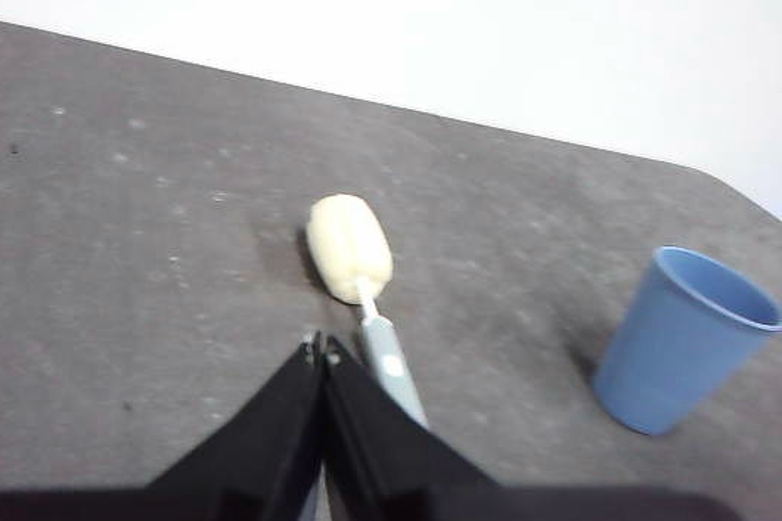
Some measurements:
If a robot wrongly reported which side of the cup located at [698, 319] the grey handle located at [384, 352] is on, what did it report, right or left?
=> right
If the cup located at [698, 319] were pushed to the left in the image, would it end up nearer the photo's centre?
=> yes
